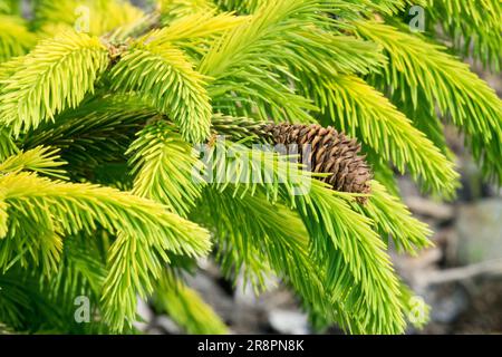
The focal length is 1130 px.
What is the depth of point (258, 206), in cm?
65.6
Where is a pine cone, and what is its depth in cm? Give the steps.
Location: (328, 155)
Endpoints: (268, 124), (369, 184)
Span in pixels = √((369 - 268)² + (184 - 124)²) = 117 px
Real span ≈ 6.3 cm
Depth = focal length · real span / span in pixels = 1130 · 6.3 / 117 = 60.8 cm
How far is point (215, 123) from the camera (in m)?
0.625
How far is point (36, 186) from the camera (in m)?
0.565
